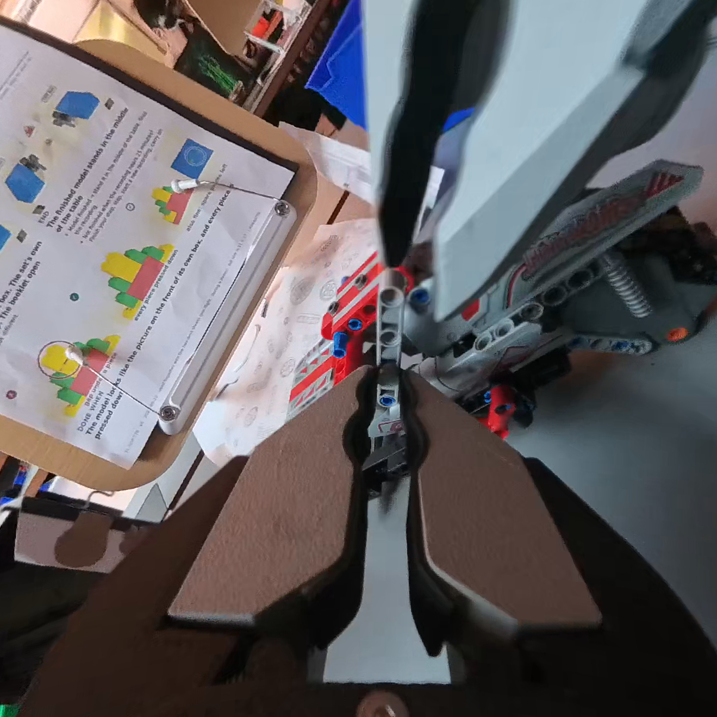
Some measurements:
Tell me the distance from the viewpoint to the spot at pixel 236,191. Use a full sentence. Relative to the camera, the spot at pixel 236,191 sits at a depth of 15.8 inches.
Quick one: the spot at pixel 204,103 or the spot at pixel 505,417, which is farther out from the camera? Use a full sentence. Between the spot at pixel 204,103 and the spot at pixel 505,417, the one that lies farther from the camera is the spot at pixel 204,103.
depth of the spot at pixel 74,267
Use a full sentence. Measured from the camera, the spot at pixel 74,267 is 14.8 inches away.
Note to self: check how much farther the spot at pixel 183,438 is from the camera than the spot at pixel 33,544. Use a full sentence. The difference in camera distance, the spot at pixel 183,438 minus the spot at pixel 33,544, is 7.1 inches.
